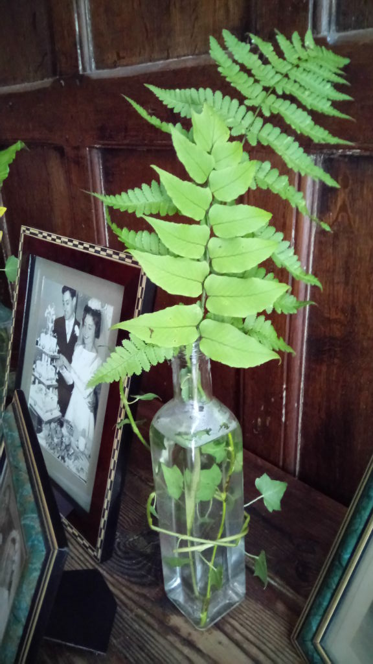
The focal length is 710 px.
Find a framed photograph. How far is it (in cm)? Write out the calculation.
Pixel: (67, 367)
Opposite edges: (67, 238), (98, 559)
Span in pixels = √((98 - 67)² + (559 - 238)²) = 322 px
True span ≈ 27.7 cm
Depth = focal length × true span / span in pixels = 710 × 27.7 / 322 = 61.1 cm
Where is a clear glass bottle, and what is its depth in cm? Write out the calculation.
Pixel: (200, 494)
Opposite edges: (190, 347), (206, 628)
Span in pixels = √((206 - 190)² + (628 - 347)²) = 281 px
True span ≈ 20.5 cm
Depth = focal length × true span / span in pixels = 710 × 20.5 / 281 = 51.8 cm
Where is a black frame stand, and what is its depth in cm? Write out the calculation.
Pixel: (82, 611)
Opposite edges: (80, 647), (85, 570)
Span in pixels = √((85 - 80)² + (647 - 570)²) = 77 px
True span ≈ 5.9 cm
Depth = focal length × true span / span in pixels = 710 × 5.9 / 77 = 54.4 cm
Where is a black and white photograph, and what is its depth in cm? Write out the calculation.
Pixel: (69, 371)
Opposite edges: (67, 268), (79, 504)
Span in pixels = √((79 - 67)² + (504 - 268)²) = 236 px
True span ≈ 20.7 cm
Depth = focal length × true span / span in pixels = 710 × 20.7 / 236 = 62.3 cm
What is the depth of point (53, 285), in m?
0.644
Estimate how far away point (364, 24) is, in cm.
52.4
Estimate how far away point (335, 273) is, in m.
0.601
